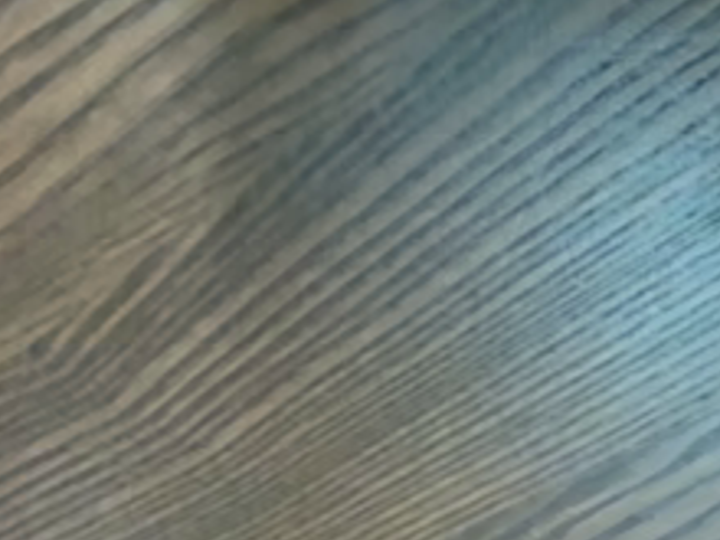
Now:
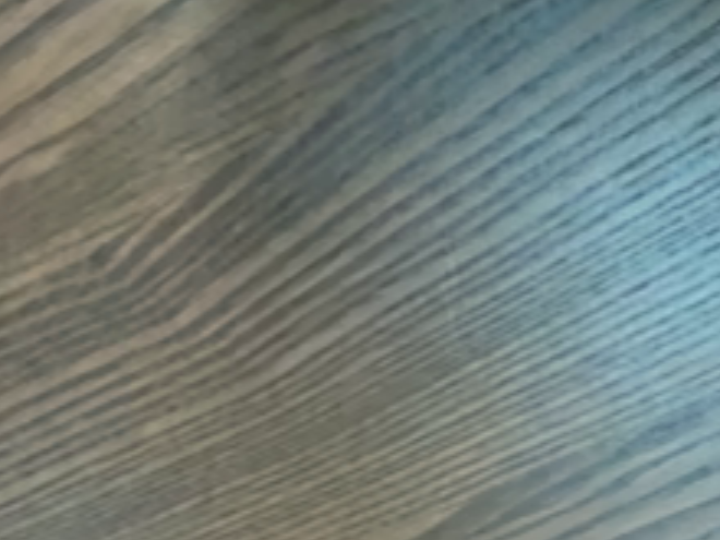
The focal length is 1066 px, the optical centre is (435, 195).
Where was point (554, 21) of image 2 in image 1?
[434, 111]
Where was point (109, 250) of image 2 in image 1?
[46, 341]
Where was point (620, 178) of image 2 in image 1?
[515, 251]
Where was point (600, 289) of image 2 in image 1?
[511, 355]
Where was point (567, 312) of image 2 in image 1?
[483, 377]
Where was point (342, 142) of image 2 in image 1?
[251, 232]
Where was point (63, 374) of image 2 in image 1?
[16, 459]
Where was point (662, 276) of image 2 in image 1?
[568, 339]
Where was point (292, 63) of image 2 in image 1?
[196, 163]
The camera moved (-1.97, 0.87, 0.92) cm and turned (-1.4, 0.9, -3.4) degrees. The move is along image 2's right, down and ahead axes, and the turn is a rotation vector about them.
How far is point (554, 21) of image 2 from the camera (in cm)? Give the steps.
Match in image 1: (434, 111)
Lens distortion: small
Corrected for the turn = (434, 111) rotated by (1.4, -0.9, 3.4) degrees = (423, 84)
Disparity in x = 423 - 554 = -131 px
Pixels from centre = 423 - 435 = -12 px
Depth = (focal length * move right - pixels from centre * move ahead) / disparity = (1066 * (-1.97) - (-12) * 0.92) / (-131) = (-2100.02 - (-11.04)) / (-131) = -2088.98 / (-131) = 15.9 cm
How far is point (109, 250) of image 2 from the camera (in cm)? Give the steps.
Match in image 1: (46, 341)
Lens distortion: small
Corrected for the turn = (46, 341) rotated by (1.4, -0.9, 3.4) degrees = (21, 291)
Disparity in x = 21 - 109 = -88 px
Pixels from centre = 21 - 435 = -414 px
Depth = (focal length * move right - pixels from centre * move ahead) / disparity = (1066 * (-1.97) - (-414) * 0.92) / (-88) = (-2100.02 - (-380.88)) / (-88) = -1719.14 / (-88) = 19.5 cm
